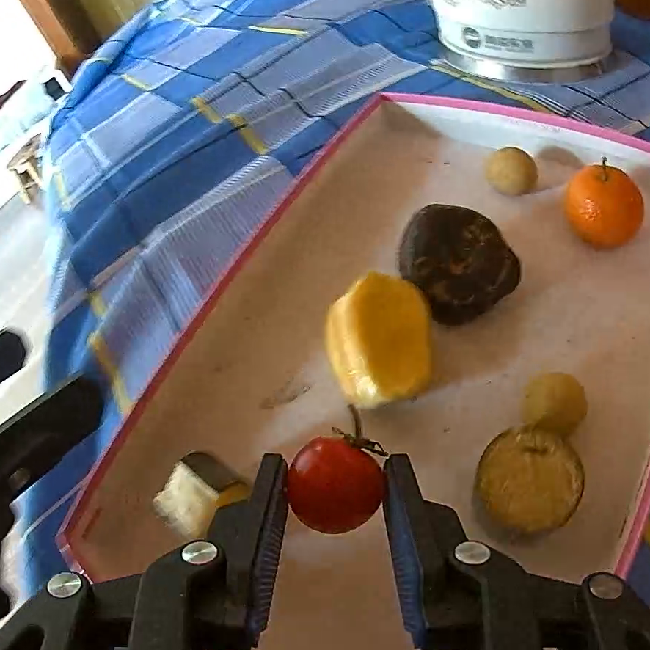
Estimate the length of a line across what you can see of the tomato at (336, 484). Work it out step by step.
Actual size ≈ 2.6 cm
Edge pixels: (336, 436), (336, 534)
Size in the image = 534 - 436 = 98 px
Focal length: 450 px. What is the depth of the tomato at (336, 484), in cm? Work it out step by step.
Depth = focal length × actual size / size in the image = 450 × 2.6 / 98 = 11.9 cm
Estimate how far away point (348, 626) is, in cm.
13.8
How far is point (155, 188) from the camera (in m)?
0.286
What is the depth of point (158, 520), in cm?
17.7
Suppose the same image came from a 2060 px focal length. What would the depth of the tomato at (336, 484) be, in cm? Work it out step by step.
Depth = focal length × actual size / size in the image = 2060 × 2.6 / 98 = 54.7 cm
